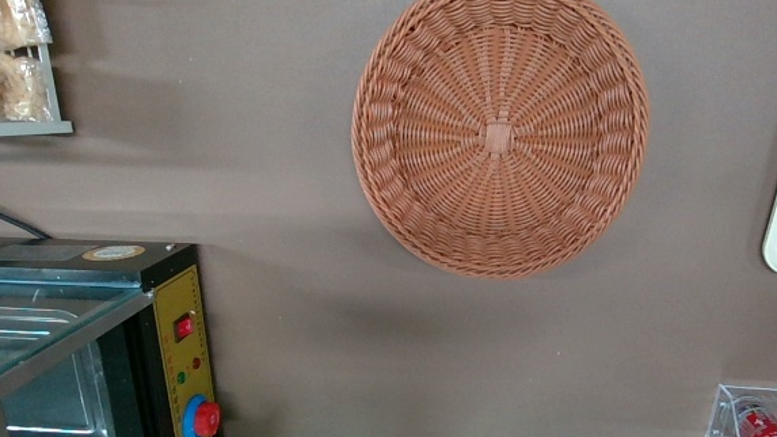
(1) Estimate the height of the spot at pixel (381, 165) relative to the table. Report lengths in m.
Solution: 0.027
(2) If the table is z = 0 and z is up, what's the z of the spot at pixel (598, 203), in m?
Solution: 0.035
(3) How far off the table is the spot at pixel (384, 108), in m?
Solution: 0.021
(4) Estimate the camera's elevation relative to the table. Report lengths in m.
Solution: 0.596
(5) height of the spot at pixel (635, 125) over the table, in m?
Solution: 0.048
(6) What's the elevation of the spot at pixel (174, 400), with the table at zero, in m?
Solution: 0.103
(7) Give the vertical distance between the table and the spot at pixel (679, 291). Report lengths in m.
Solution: 0.000
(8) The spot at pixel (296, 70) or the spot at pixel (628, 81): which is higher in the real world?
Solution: spot at pixel (628, 81)
